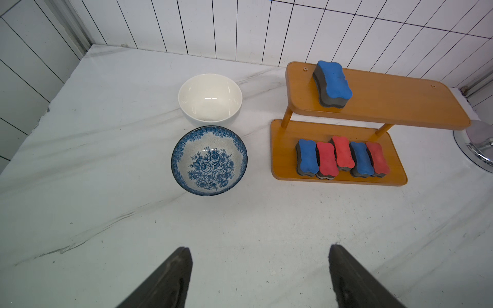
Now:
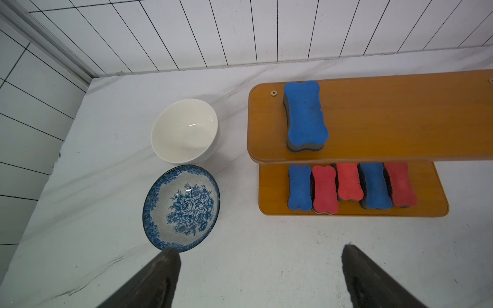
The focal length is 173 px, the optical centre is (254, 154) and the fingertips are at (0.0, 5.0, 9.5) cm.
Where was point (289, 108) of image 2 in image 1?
[322, 76]
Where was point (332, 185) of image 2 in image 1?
[332, 156]
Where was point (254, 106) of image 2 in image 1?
[292, 74]
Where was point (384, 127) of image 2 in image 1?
[379, 100]
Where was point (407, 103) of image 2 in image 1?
[391, 89]
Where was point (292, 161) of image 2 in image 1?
[324, 112]
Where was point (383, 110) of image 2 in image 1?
[377, 91]
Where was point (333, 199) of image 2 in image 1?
[333, 166]
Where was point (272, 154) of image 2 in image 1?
[310, 107]
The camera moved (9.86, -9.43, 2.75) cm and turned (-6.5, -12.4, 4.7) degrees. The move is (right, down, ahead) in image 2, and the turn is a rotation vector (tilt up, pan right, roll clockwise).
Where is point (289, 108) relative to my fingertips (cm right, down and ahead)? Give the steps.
In image 1: (322, 76)
Lens distortion: small
Corrected for the turn = (322, 76) rotated by (6.5, 12.4, -4.7) degrees = (368, 31)
Parallax in x = 368 - 289 = 79 px
Pixels from centre = 368 - 254 = 114 px
Depth = (focal length * move right - pixels from centre * move ahead) / parallax = (173 * 9.86 - 114 * 2.75) / 79 = (1705.78 - 313.5) / 79 = 1392.28 / 79 = 17.6 cm
Right of the camera ≈ 3.5 cm
Down from the camera ≈ -4.4 cm
From the fingertips = (right, down, depth) - fingertips = (3.5, -4.4, 17.6) - (0.0, 5.0, 9.5) = (3.5, -9.4, 8.1) cm
Between the fingers? no
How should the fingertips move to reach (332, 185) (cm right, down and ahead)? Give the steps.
In image 1: (332, 156)
Lens distortion: small
Corrected for the turn = (332, 156) rotated by (6.5, 12.4, -4.7) degrees = (383, 126)
Parallax in y = 126 - 185 = -59 px
Pixels from centre = 126 - 154 = -28 px
Depth = (focal length * move down - pixels from centre * move ahead) / parallax = (173 * (-9.43) - (-28) * 2.75) / (-59) = (-1631.39 - (-77)) / (-59) = -1554.39 / (-59) = 26.3 cm
Right of the camera ≈ 11.7 cm
Down from the camera ≈ 4.4 cm
From the fingertips = (right, down, depth) - fingertips = (11.7, 4.4, 26.3) - (0.0, 5.0, 9.5) = (11.7, -0.6, 16.8) cm
Between the fingers? no
